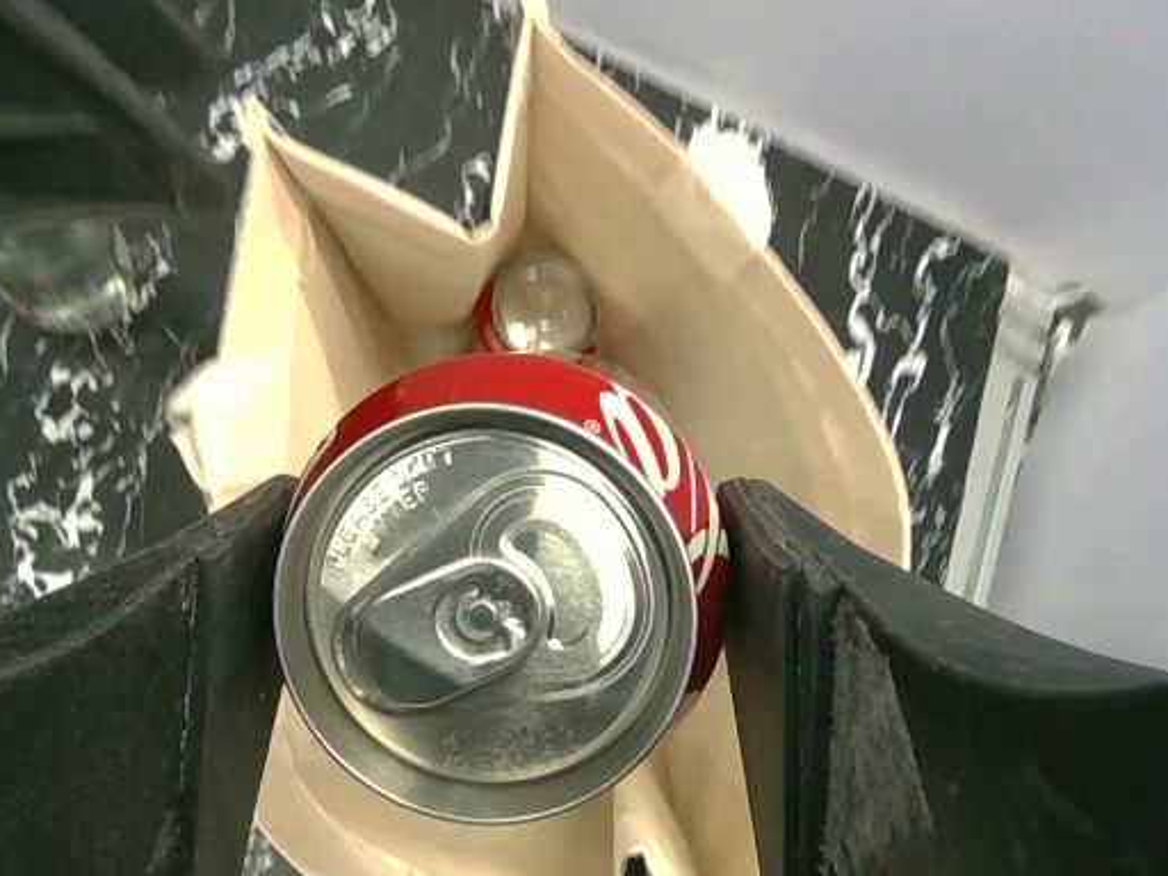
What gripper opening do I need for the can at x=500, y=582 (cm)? about 6.1 cm
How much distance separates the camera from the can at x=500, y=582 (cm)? about 11.2 cm
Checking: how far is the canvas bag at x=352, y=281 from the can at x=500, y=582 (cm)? about 25.1 cm
